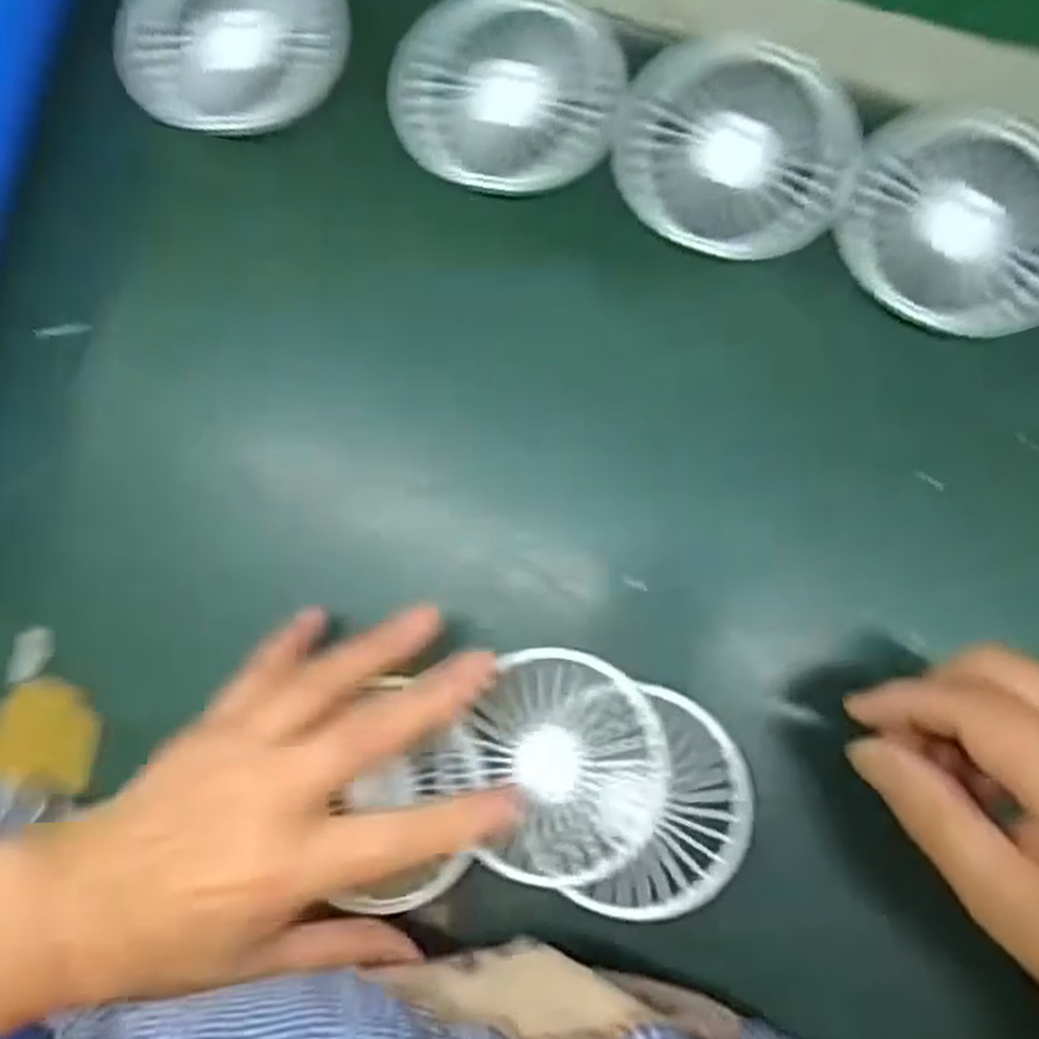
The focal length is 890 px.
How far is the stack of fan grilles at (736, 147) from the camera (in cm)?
37.2
